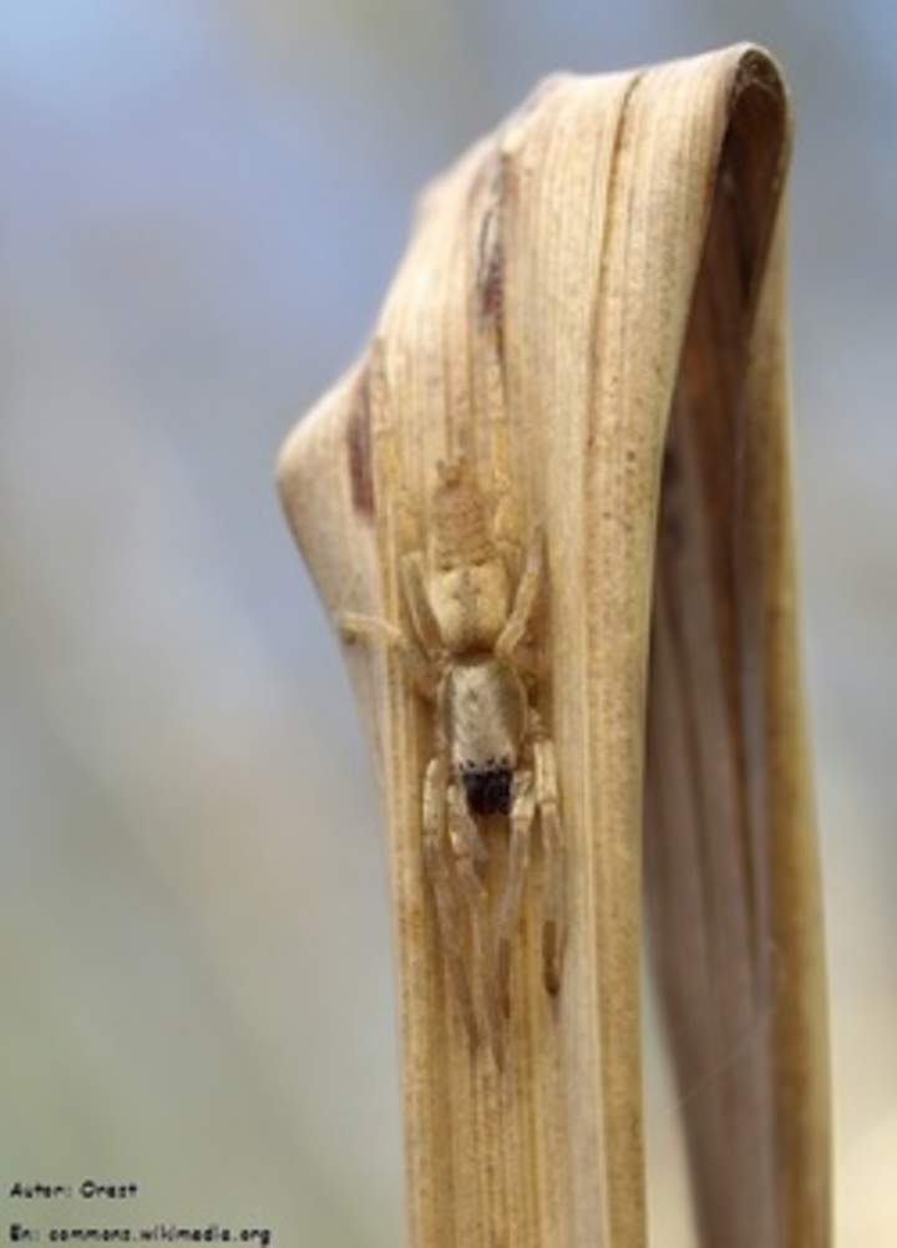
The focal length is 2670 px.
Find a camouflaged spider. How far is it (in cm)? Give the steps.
Pixel: (480, 734)
Edge pixels: (455, 465), (500, 1059)
Apparent size = √((500 − 455)² + (1059 − 465)²) = 596 px
True size ≈ 1.6 cm
Depth = focal length × true size ÷ apparent size = 2670 × 1.6 ÷ 596 = 7.2 cm
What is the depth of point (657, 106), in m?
0.073
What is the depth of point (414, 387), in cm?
7.5
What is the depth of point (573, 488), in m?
0.071
